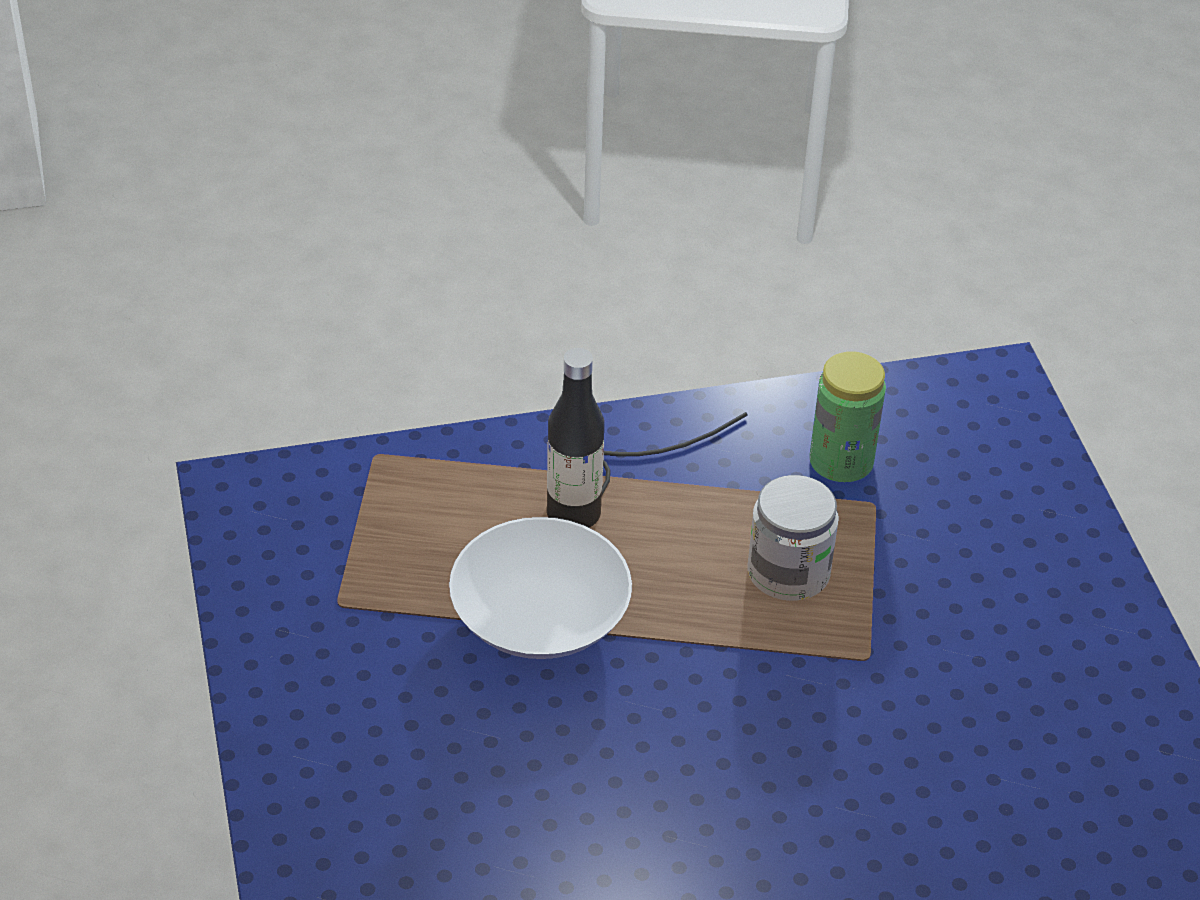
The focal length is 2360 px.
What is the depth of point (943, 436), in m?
2.701
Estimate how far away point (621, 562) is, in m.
2.479
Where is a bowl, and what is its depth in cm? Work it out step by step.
Pixel: (540, 587)
Edge pixels: (450, 588), (630, 588)
Size in pixels = 630 - 450 = 180 px
Real size ≈ 18.8 cm
Depth = focal length * real size / size in pixels = 2360 * 18.8 / 180 = 246.5 cm
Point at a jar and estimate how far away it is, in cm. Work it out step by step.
Pixel: (847, 417)
Edge pixels: (837, 481), (857, 352)
Size in pixels = sqrt((857 - 837)^2 + (481 - 352)^2) = 131 px
Real size ≈ 15.2 cm
Depth = focal length * real size / size in pixels = 2360 * 15.2 / 131 = 273.8 cm
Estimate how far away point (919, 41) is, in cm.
461.9
